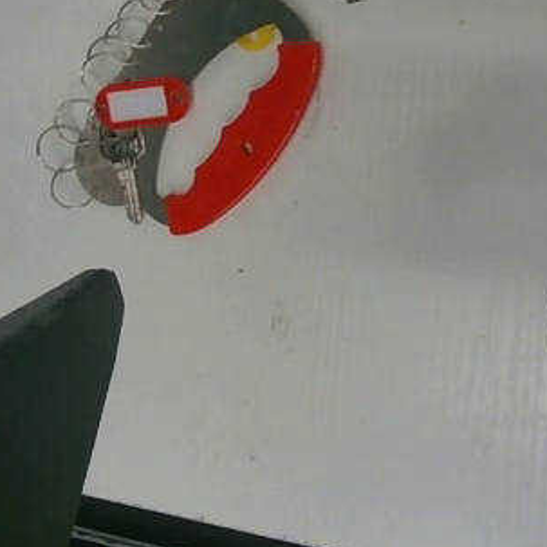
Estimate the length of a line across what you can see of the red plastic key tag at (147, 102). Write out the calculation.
Physical size ≈ 4.8 cm
Endpoints: (95, 109), (190, 98)
Size in pixels = √((190 - 95)² + (109 - 98)²) = 96 px
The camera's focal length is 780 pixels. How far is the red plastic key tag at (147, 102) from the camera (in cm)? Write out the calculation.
Distance from the camera = focal length × physical size / size in pixels = 780 × 4.8 / 96 = 39.0 cm
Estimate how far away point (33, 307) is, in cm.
11.9
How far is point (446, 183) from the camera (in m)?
0.35
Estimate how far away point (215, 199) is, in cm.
37.6
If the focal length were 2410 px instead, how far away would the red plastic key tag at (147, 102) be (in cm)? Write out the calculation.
Distance from the camera = focal length × physical size / size in pixels = 2410 × 4.8 / 96 = 120.5 cm
